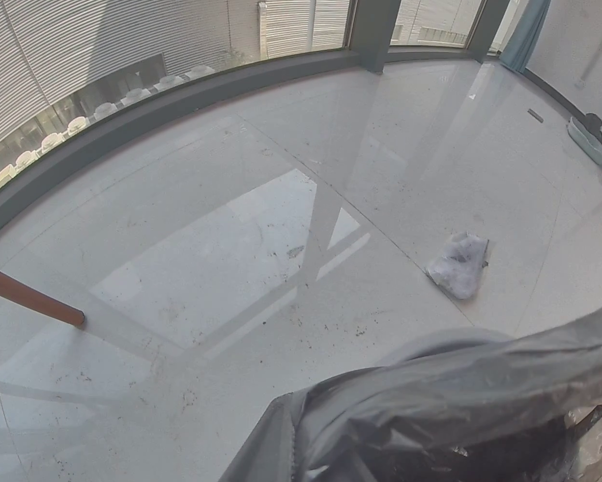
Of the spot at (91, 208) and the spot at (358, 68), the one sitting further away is the spot at (358, 68).
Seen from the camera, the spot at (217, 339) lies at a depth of 349 mm.
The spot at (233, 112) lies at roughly 681 mm from the camera.
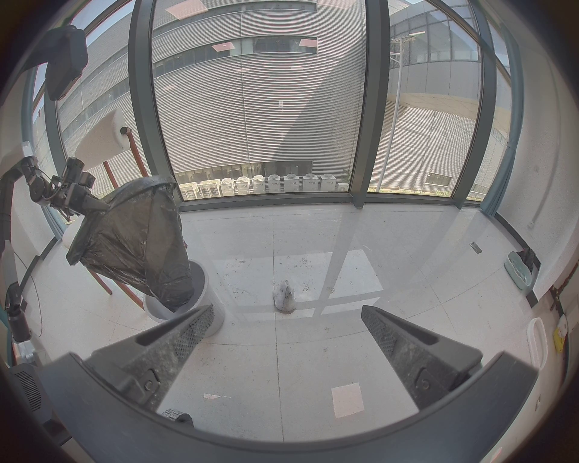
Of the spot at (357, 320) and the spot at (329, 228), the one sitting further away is the spot at (329, 228).
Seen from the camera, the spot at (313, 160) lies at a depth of 1069 mm.
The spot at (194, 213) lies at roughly 1120 mm from the camera.
